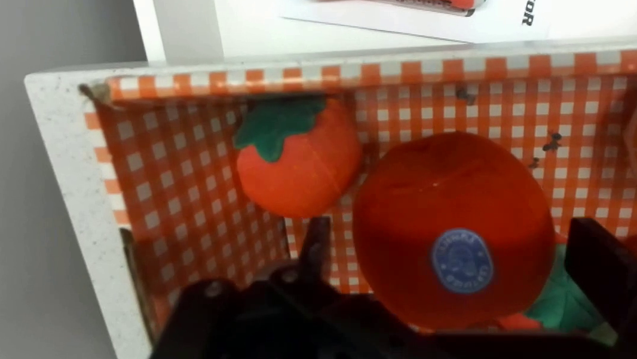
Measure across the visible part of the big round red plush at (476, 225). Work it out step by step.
Real span ≈ 7.7 cm
Endpoints: (355, 250), (550, 211)
Apparent span = √((550 − 355)² + (250 − 211)²) = 199 px
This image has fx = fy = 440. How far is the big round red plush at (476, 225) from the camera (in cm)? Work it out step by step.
Distance from the camera = focal length × real span ÷ apparent span = 440 × 7.7 ÷ 199 = 17.0 cm
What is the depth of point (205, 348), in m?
0.089
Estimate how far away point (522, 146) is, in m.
0.213
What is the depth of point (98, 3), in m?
0.394
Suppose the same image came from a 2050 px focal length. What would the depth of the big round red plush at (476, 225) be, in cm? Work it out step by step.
Distance from the camera = focal length × real span ÷ apparent span = 2050 × 7.7 ÷ 199 = 79.3 cm
